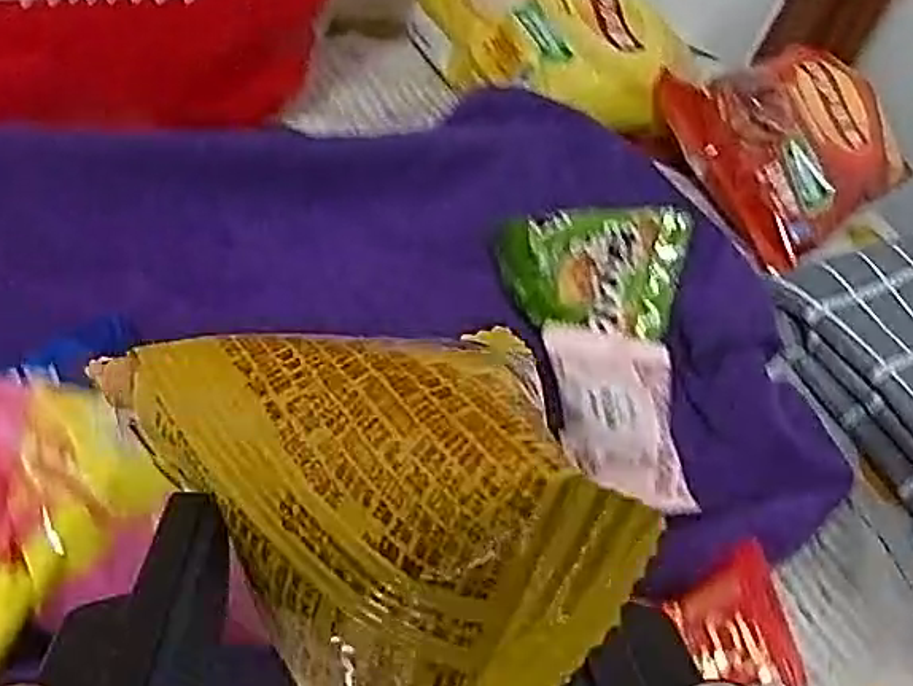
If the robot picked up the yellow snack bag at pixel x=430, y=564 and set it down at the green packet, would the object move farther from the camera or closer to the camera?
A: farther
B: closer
A
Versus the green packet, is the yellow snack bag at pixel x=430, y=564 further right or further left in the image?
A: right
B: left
B
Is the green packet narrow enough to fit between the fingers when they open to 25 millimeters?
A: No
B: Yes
A
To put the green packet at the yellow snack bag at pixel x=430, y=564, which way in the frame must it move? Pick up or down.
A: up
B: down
B
